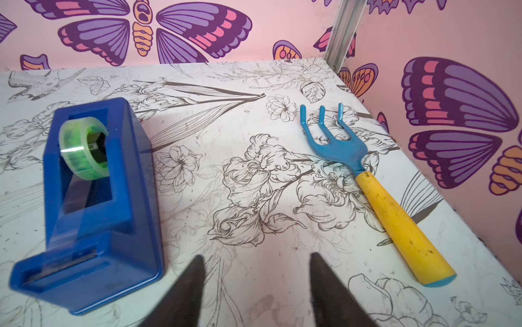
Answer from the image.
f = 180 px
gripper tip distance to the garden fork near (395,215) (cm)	15
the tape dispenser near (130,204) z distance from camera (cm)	13
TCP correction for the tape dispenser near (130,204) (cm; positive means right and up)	(-9, 0)
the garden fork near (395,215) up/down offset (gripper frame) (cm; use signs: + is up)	-3
